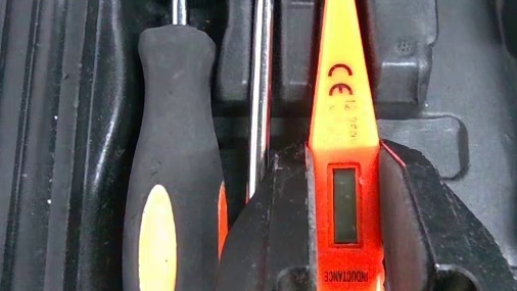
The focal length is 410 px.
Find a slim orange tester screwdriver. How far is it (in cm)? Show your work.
Pixel: (343, 184)
Endpoints: (309, 137), (377, 135)
Size in pixels = sqrt((377 - 309)^2 + (137 - 135)^2) = 68 px
Physical size: about 1.6 cm
Distance = focal length * physical size / size in pixels = 410 * 1.6 / 68 = 9.6 cm
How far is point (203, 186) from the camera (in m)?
0.092
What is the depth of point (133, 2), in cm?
9.9
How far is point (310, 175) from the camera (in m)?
0.084
